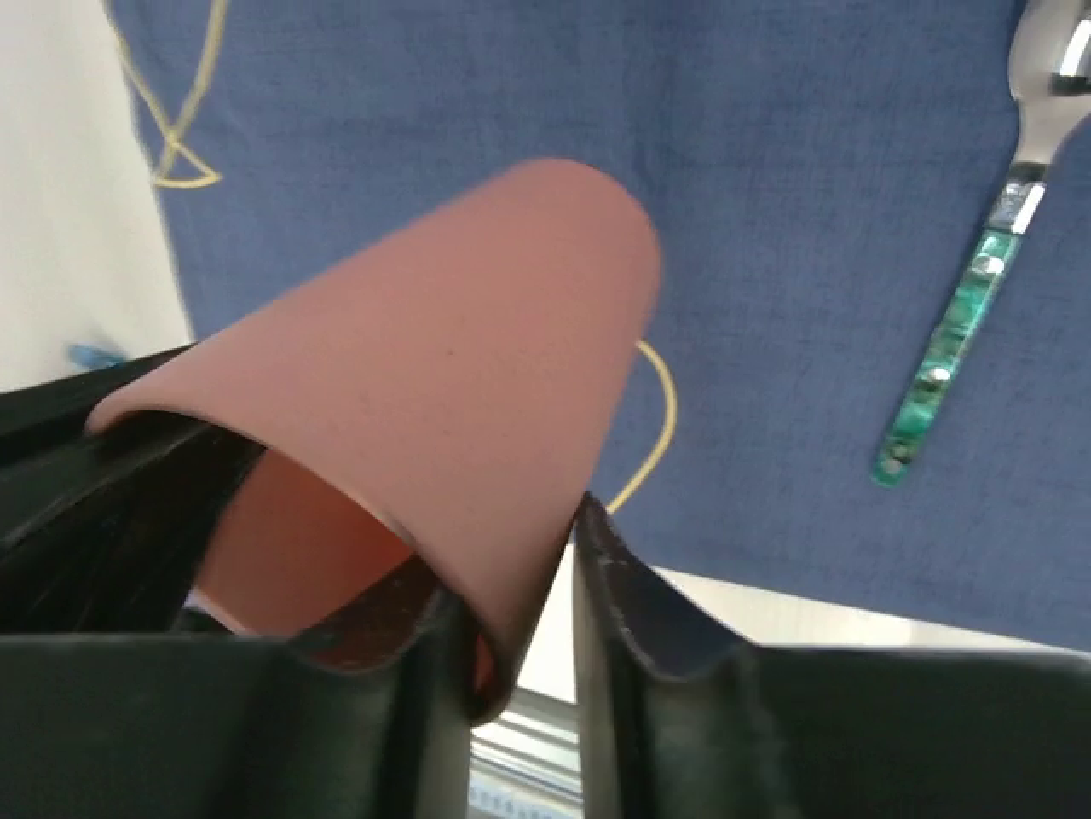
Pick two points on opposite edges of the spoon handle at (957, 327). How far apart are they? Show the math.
Physical size ≈ 13.6 cm
Edges: (883, 485), (1034, 166)
Size in pixels = √((1034 − 883)² + (485 − 166)²) = 353 px
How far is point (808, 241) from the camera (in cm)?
26.6
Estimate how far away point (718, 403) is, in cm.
31.2
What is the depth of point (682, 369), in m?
0.311
